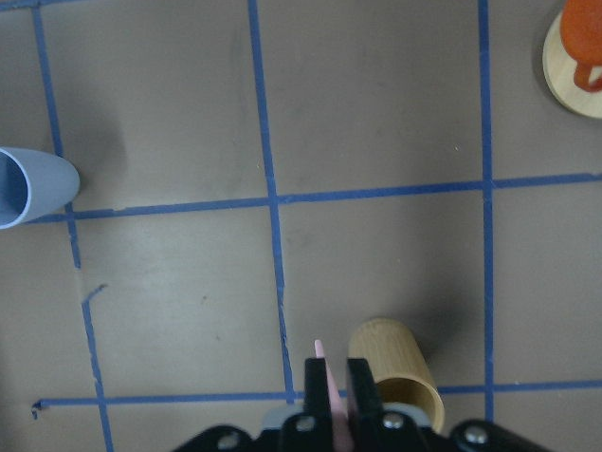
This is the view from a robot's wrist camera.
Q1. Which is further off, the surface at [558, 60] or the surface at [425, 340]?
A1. surface at [425, 340]

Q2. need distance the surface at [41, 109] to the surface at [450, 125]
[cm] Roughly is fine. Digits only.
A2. 46

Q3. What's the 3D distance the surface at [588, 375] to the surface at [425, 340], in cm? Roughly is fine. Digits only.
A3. 19

